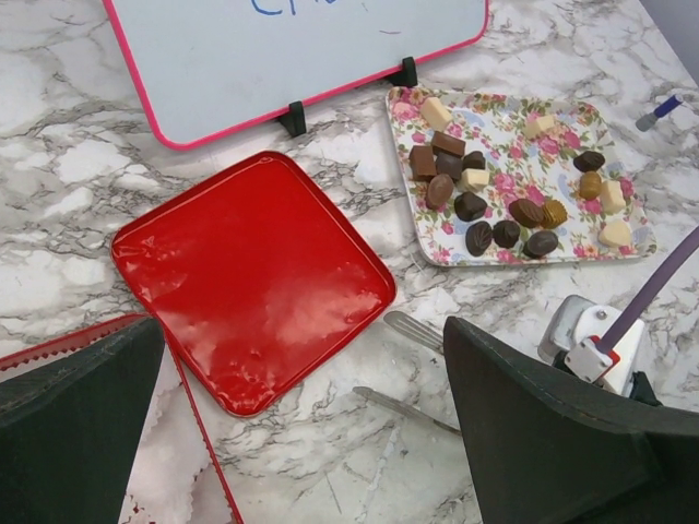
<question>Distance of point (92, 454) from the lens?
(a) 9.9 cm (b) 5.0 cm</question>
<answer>a</answer>
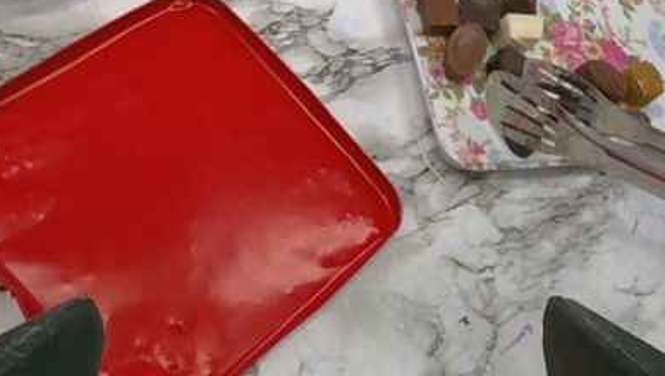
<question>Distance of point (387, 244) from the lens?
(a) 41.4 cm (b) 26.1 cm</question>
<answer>a</answer>
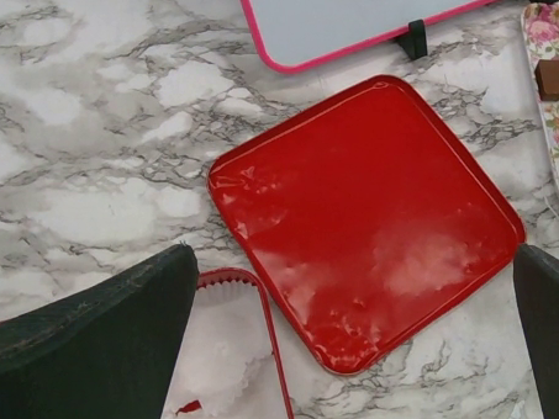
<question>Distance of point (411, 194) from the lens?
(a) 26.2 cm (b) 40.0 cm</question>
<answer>b</answer>
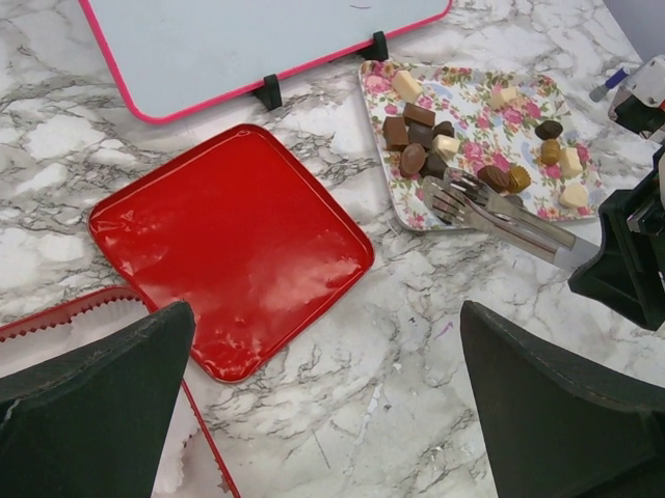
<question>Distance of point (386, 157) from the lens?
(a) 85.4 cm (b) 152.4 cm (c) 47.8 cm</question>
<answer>c</answer>
